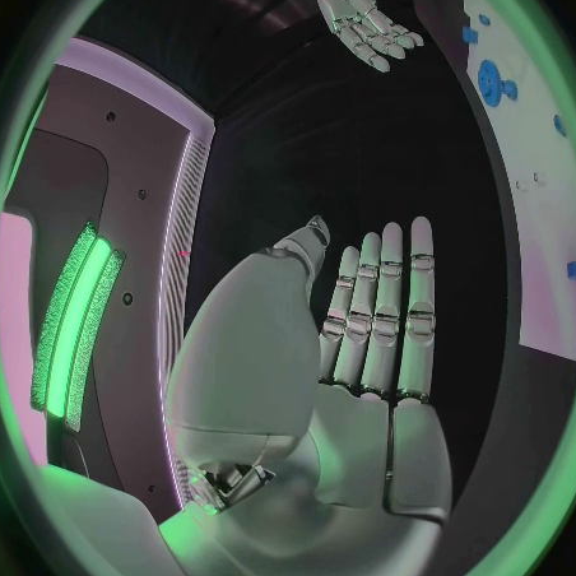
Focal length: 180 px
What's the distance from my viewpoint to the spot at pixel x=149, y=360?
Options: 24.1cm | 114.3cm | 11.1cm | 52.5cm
114.3cm
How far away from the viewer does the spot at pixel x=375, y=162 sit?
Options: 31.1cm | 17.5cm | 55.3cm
55.3cm
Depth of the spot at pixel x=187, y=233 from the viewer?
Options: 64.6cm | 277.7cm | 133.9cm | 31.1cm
133.9cm
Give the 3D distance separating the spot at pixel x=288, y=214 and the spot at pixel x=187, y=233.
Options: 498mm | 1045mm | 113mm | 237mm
1045mm
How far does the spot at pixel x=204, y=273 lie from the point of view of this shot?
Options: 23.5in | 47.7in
47.7in
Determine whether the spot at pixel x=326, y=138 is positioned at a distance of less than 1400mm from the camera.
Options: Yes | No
Yes
